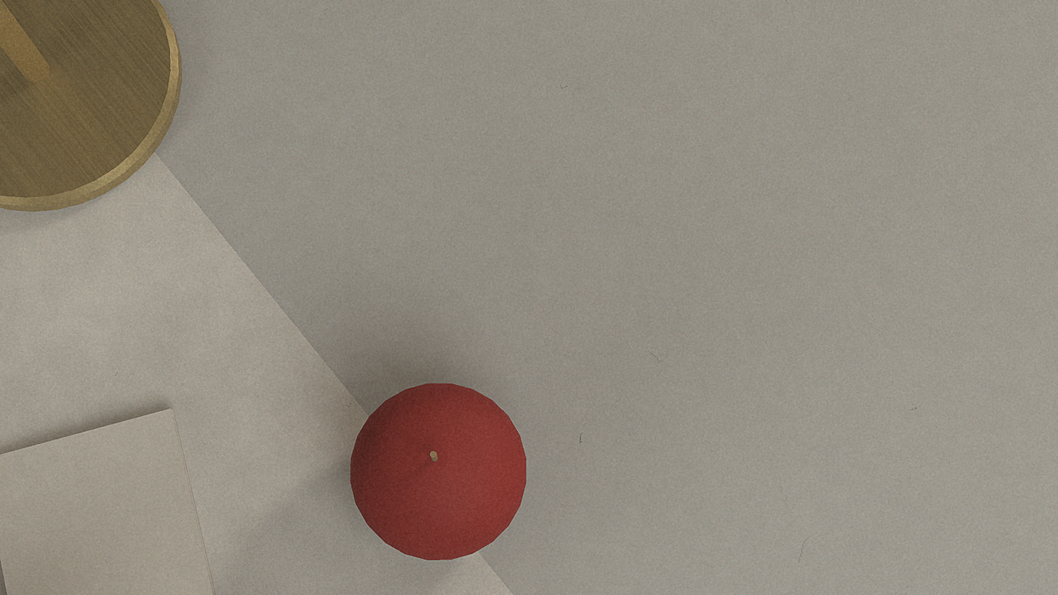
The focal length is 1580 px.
camera to point (696, 35) distance pls -> 0.737 meters
Estimate how far point (696, 35) lies from point (14, 473) in the physical scene. -> 0.362 meters
Give the depth of point (476, 288) relative to the camera. -> 0.705 meters
Between point (100, 534) and point (338, 346), how far is it? -> 0.128 meters
